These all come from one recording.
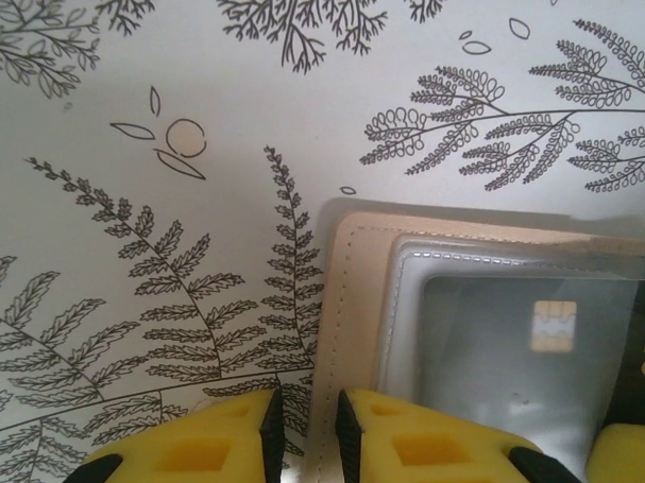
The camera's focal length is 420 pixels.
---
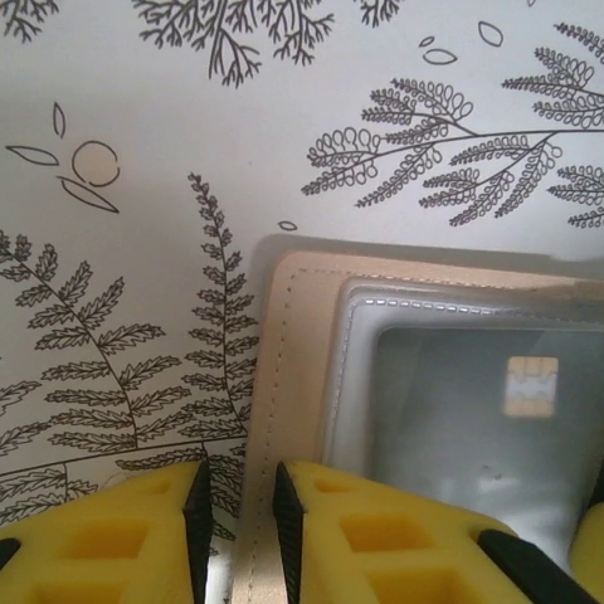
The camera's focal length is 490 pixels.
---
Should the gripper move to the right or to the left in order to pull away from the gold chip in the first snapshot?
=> left
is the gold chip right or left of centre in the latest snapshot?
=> right
